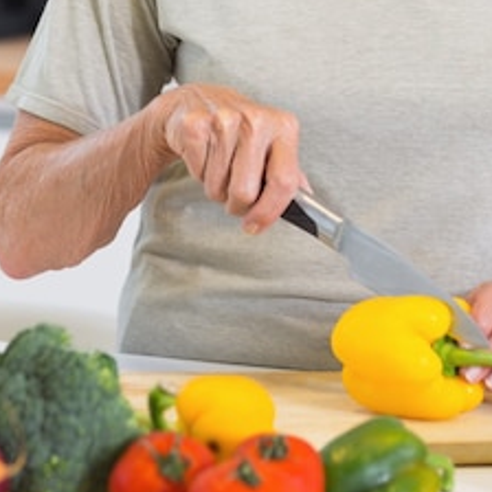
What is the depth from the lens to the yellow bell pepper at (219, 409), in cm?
131.4
